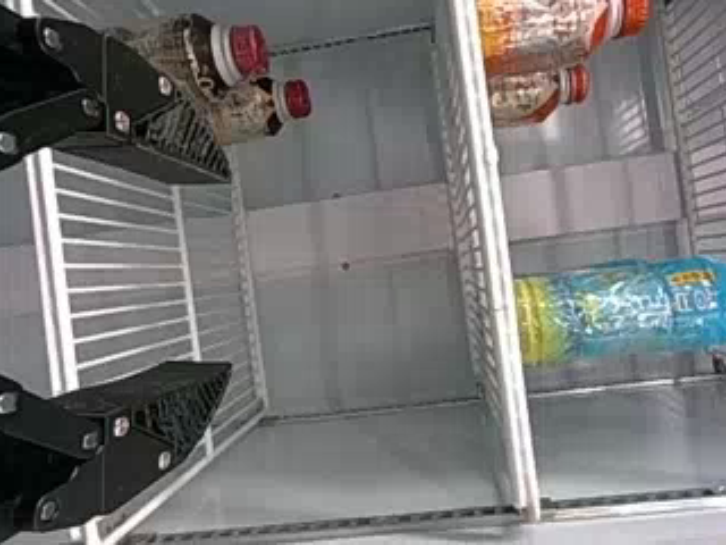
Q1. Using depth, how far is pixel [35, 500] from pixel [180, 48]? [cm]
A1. 33.5 cm

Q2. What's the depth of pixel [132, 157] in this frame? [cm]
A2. 14.6 cm

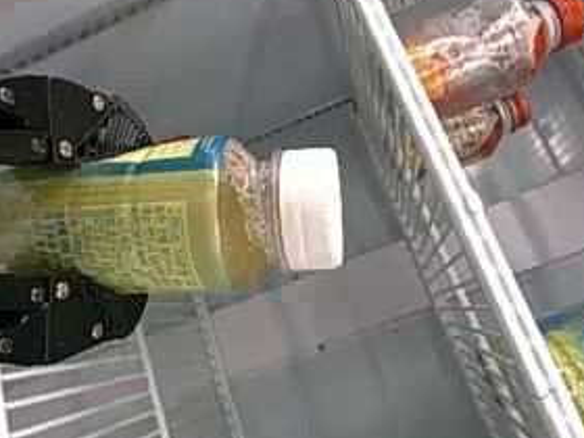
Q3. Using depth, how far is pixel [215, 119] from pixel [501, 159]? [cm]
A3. 35.3 cm

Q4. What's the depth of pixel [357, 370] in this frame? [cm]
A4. 54.6 cm

